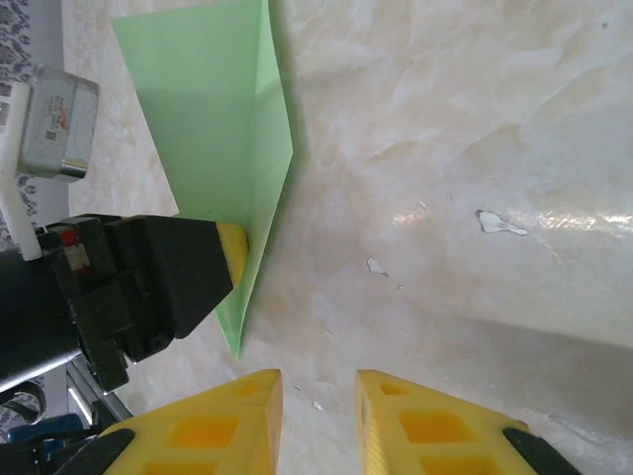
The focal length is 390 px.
Operator: Estimate the distance between the camera and pixel (483, 162).
A) 20.3 cm
B) 51.8 cm
C) 12.7 cm
D) 32.4 cm
Robot: C) 12.7 cm
Operator: Seen from the camera, which is farther off, the marble-patterned table at (475, 130) or pixel (343, 168)?
A) the marble-patterned table at (475, 130)
B) pixel (343, 168)
Robot: B) pixel (343, 168)
Operator: Which one is closer to the lens, pixel (111, 180) or pixel (42, 358), in this image?
A) pixel (42, 358)
B) pixel (111, 180)
Robot: A) pixel (42, 358)
Operator: distance camera pixel (25, 166)
A) 15.3 cm
B) 7.9 cm
Robot: A) 15.3 cm
Operator: Would you say pixel (439, 136) is behind pixel (169, 332), depth-wise, from the camera's view?
A) Yes
B) No
Robot: B) No
